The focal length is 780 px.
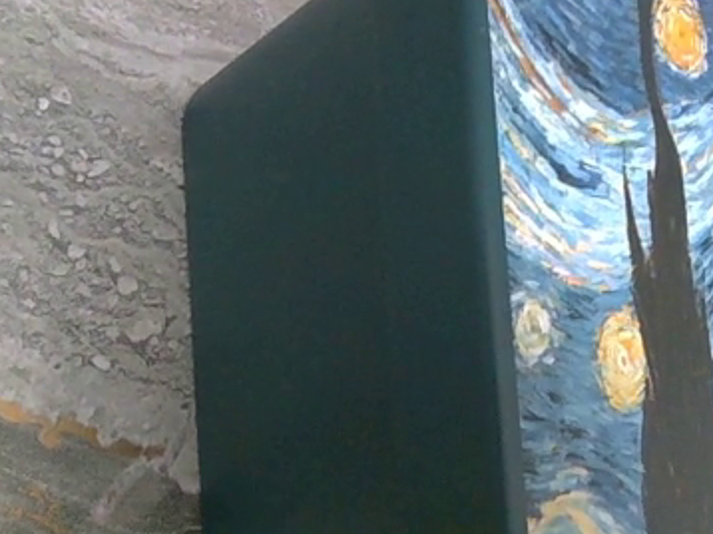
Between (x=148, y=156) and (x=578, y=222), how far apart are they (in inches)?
3.20

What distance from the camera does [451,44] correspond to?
0.269 ft

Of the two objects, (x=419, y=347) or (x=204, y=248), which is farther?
(x=204, y=248)

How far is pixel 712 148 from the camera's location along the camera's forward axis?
10.5 centimetres

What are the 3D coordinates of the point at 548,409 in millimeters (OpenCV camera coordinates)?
(20, 15, 79)

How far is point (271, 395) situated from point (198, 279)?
0.03 meters

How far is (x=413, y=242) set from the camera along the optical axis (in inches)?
3.40

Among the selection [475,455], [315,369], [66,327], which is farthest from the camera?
[66,327]

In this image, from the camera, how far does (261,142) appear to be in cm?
11.6

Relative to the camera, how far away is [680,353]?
0.09 metres

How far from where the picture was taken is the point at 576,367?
0.272 ft

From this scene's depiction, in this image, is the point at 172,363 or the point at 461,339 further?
the point at 172,363

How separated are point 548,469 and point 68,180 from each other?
0.09 meters

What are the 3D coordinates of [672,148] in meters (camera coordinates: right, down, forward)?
(0.040, -0.015, 0.099)

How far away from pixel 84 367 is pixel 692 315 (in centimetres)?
9.1

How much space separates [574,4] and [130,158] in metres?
0.08

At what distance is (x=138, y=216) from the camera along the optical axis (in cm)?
13.6

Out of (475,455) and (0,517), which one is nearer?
(475,455)

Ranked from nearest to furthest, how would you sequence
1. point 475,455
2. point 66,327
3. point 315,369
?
point 475,455 < point 315,369 < point 66,327

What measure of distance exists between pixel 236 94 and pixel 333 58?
0.03m

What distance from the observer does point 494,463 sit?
0.246ft

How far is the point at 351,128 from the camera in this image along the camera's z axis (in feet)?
0.32

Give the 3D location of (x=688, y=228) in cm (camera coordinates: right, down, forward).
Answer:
(4.3, -0.5, 9.9)
